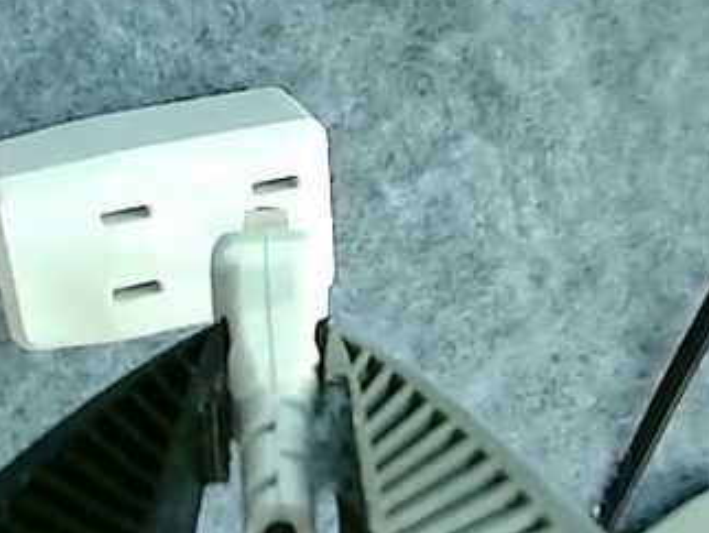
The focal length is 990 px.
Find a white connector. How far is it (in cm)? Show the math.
Pixel: (100, 219)
Edge pixels: (117, 115), (154, 332)
Apparent span = √((154 − 117)² + (332 − 115)²) = 220 px
Physical span ≈ 3.3 cm
Depth = focal length × physical span ÷ apparent span = 990 × 3.3 ÷ 220 = 14.8 cm
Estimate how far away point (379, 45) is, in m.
0.167
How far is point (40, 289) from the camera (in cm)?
14.0
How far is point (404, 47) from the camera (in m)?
0.169
